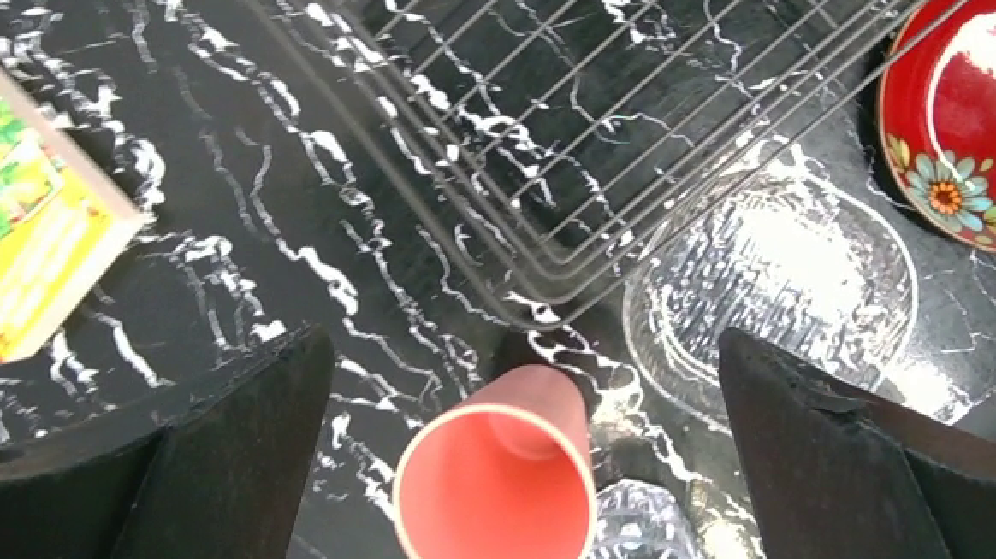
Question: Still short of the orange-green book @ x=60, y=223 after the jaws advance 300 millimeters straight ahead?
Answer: No

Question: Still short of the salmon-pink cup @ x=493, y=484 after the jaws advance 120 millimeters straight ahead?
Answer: No

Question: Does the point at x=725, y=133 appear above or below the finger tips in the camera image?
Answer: Above

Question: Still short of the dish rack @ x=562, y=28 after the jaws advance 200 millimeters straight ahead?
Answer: Yes

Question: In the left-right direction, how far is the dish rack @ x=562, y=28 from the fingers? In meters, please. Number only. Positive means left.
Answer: -0.015

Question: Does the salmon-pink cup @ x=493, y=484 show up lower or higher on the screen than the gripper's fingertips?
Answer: Lower

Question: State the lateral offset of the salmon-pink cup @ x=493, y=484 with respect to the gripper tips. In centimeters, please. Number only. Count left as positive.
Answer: 2.2

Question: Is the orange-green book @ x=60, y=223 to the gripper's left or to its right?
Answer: left

